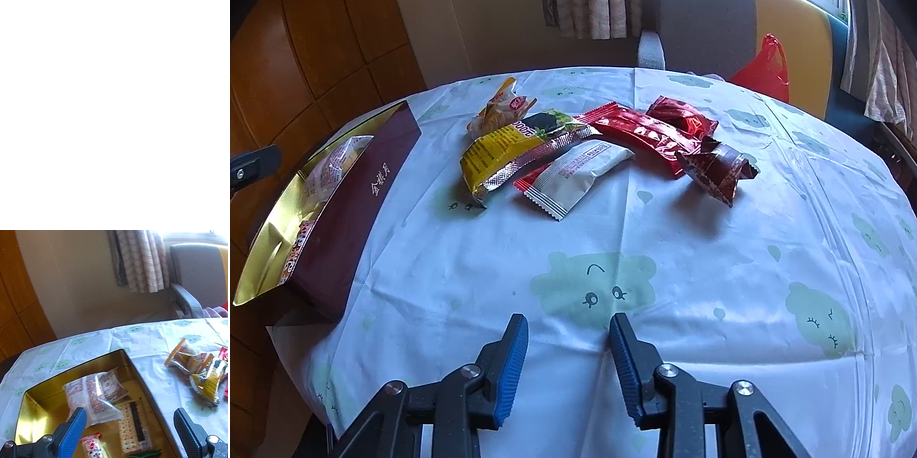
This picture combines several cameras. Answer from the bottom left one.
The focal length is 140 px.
So how far away from us is the cracker pack located at (134,427) in this picture? Use cm. Format: JSON
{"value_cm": 19.0}

Need the camera-distance difference: the spot at pixel (146,356) minus the gold-lined box located at (152,403). Use cm. Format: JSON
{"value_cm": 16.1}

Depth estimate for the spot at pixel (62,323), please. Use cm. Format: JSON
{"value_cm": 168.8}

camera distance: the spot at pixel (195,279) less than the spot at pixel (173,335)? Format: JSON
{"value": false}

Depth reading at the spot at pixel (196,383)? Use cm. Format: JSON
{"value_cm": 22.5}

Compute the depth of the spot at pixel (88,274) in camera coordinates. Use cm. Format: JSON
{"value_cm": 130.9}

Give me the direct distance from the gold-lined box located at (152,403) to the spot at pixel (146,356). Use cm. Format: JSON
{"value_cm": 17.2}

